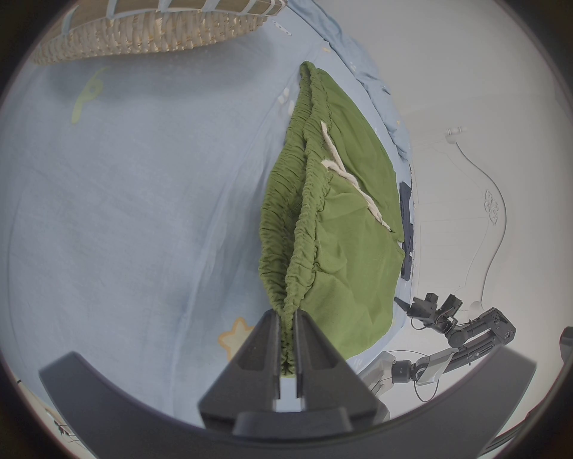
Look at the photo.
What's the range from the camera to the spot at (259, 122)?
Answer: 125 millimeters.
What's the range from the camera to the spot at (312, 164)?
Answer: 127 millimeters.
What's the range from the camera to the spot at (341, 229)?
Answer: 149 millimeters.
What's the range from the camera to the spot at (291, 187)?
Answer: 125 millimeters.
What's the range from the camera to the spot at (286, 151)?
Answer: 135 millimeters.
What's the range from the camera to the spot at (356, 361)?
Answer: 261 millimeters.
